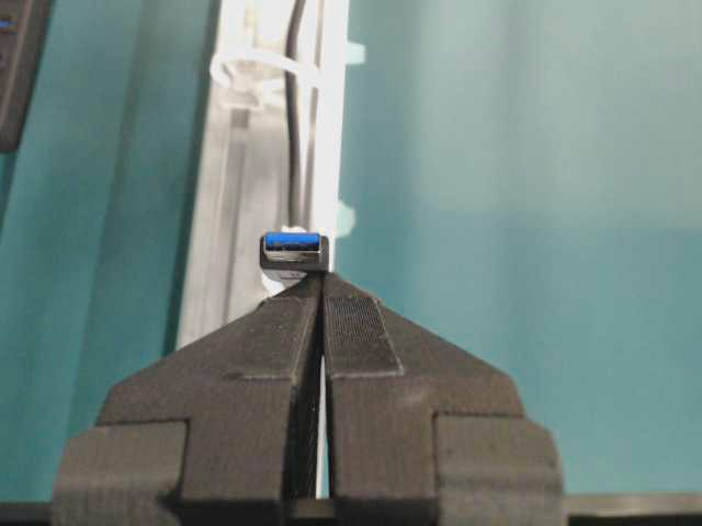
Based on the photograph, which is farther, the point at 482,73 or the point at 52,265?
the point at 482,73

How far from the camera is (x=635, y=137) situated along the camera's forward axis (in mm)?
351

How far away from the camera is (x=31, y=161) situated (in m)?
0.319

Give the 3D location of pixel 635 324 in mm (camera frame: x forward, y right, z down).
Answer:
(317, 136, 30)

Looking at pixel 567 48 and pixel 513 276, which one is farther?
pixel 567 48

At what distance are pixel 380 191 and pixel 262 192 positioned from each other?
58 mm

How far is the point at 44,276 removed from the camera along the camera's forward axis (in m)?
0.302

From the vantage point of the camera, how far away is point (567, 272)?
1.060 feet

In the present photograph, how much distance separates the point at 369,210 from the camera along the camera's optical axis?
32.5 cm

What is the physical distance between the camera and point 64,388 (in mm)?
287

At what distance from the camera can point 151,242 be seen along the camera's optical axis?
0.311 meters

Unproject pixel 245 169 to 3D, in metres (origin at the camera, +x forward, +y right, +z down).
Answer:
(0.309, -0.041, -0.039)

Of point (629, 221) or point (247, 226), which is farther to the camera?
point (629, 221)

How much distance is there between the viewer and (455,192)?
0.332 meters

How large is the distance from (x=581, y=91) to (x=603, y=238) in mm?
81

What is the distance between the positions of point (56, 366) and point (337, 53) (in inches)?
7.52

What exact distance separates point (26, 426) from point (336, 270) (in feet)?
0.470

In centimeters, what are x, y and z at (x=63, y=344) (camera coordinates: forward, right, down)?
(29.3, -11.5, 3.6)

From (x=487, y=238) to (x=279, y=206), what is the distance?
0.099m

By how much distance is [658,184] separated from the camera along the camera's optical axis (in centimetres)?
34.3

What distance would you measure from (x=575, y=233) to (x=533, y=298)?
0.040 meters
